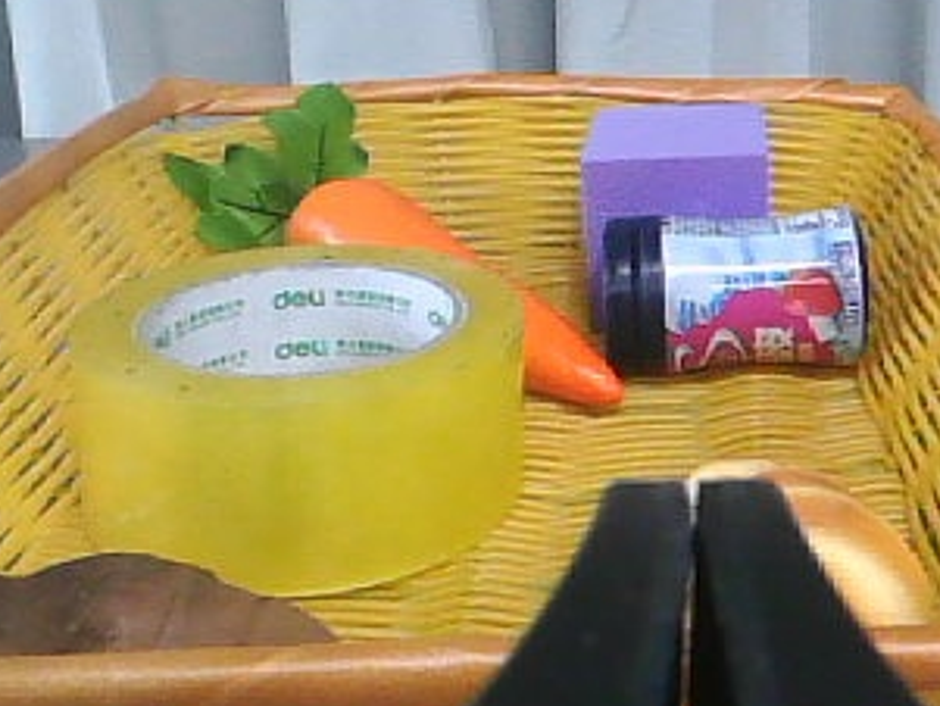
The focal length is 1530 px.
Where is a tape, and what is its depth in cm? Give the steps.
Pixel: (295, 417)
Edges: (70, 421), (519, 421)
Size in the image = 519 - 70 = 449 px
Physical size: about 10.4 cm
Distance = focal length * physical size / size in the image = 1530 * 10.4 / 449 = 35.4 cm
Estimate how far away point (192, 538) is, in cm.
34.8
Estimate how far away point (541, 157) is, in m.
0.575
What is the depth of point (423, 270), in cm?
42.2
